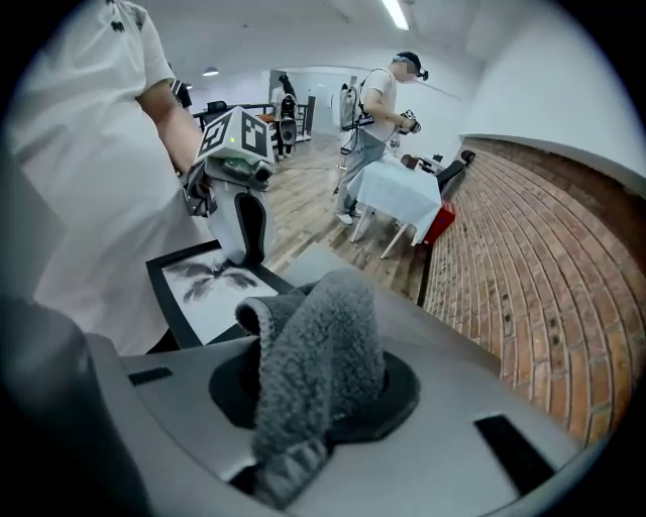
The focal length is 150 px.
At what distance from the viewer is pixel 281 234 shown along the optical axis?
1.55m

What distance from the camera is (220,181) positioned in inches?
5.86

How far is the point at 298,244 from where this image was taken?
1.50 m

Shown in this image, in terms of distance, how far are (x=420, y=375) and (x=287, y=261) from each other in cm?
125.2

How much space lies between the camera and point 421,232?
1.03 meters

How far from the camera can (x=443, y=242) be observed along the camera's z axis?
1.38 m

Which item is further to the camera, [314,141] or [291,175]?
[314,141]

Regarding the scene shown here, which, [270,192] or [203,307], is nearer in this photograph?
[203,307]

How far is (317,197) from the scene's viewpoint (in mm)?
2059

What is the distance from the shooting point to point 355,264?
4.754 ft

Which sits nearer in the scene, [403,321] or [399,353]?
[399,353]

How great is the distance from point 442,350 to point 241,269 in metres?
0.50

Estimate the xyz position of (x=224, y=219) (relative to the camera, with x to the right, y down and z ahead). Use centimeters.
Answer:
(-10.5, -3.9, 15.0)

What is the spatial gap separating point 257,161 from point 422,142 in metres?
3.84

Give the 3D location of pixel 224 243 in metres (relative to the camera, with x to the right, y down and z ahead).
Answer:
(-0.111, -0.013, 0.160)

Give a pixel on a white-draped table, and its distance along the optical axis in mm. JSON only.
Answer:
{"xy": [404, 197], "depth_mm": 1002}

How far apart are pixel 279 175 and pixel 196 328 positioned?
2.70 metres

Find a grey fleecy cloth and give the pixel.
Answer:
[318,338]

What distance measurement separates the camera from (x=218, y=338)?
0.10 meters
